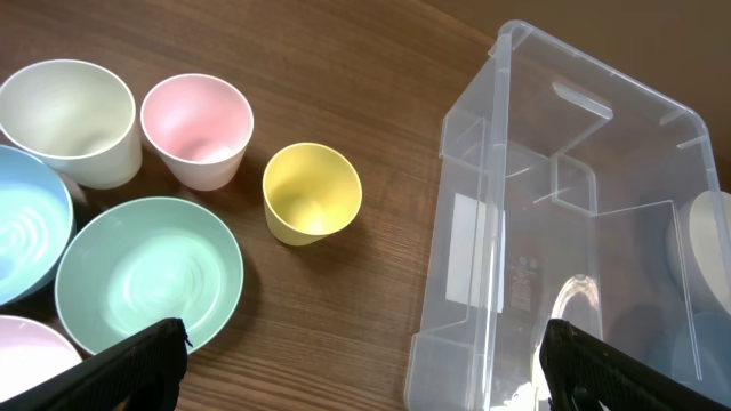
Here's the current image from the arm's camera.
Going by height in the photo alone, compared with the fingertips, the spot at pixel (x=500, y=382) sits lower.
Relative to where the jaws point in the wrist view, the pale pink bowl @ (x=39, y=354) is 5.3 in down.
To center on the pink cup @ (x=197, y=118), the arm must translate left.
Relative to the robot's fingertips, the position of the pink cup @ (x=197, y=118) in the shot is higher.
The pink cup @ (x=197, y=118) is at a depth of 12.7 in.
